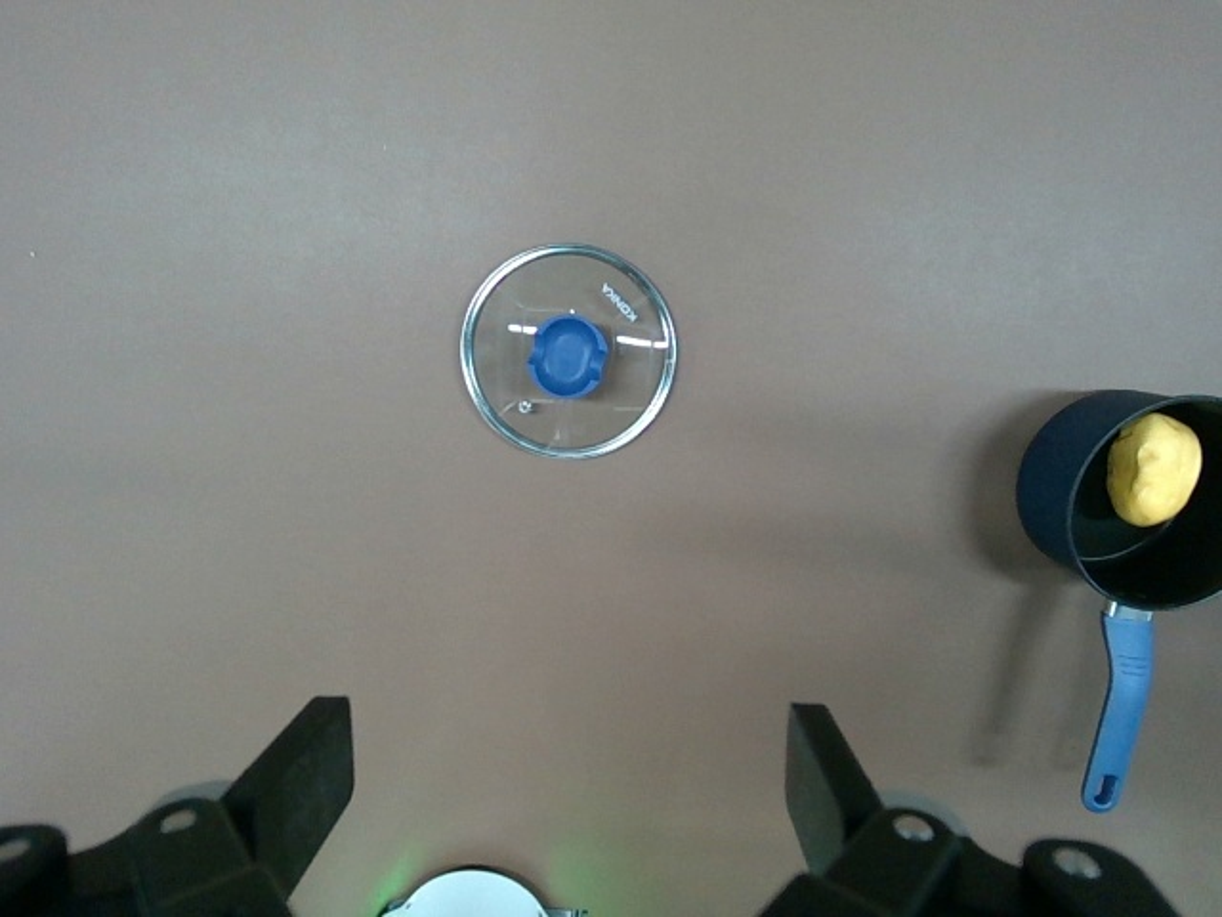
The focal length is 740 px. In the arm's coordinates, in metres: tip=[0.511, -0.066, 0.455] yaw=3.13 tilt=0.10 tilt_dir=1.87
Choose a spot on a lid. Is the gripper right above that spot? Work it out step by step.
Lid: at (569, 348)
Where the gripper would land: (588, 444)
Offset right in the image: about -0.010 m
Offset up in the image: about 0.080 m
Image right, in the arm's axes = (cos(yaw), sin(yaw)) = (cos(3.13), sin(3.13)) = (-1.000, 0.012)
Image up, in the arm's axes = (-sin(yaw), cos(yaw)) = (-0.012, -1.000)
Move = offset right * image right + offset up * image up = -0.010 * (-1.000, 0.012) + 0.080 * (-0.012, -1.000) = (0.009, -0.080) m
Target = tip + move = (0.511, -0.066) + (0.009, -0.080) = (0.520, -0.146) m
Length of the move = sqrt(0.009^2 + (-0.080)^2) = 0.081 m
Lined up (within 0.02 m)? 0.081 >= 0.02, so no
